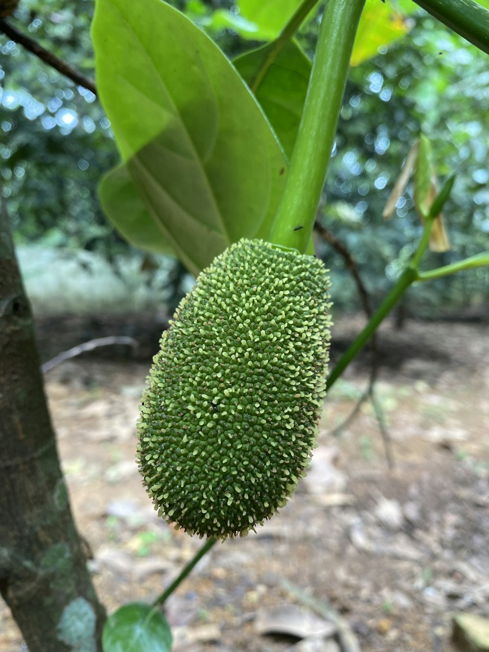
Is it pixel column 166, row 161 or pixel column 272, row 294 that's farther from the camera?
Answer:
pixel column 166, row 161
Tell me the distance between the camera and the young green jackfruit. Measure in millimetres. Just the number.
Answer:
225
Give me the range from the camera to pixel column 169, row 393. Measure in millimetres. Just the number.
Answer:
228
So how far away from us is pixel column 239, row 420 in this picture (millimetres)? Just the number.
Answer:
224
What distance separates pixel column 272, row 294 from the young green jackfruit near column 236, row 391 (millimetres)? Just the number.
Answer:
40
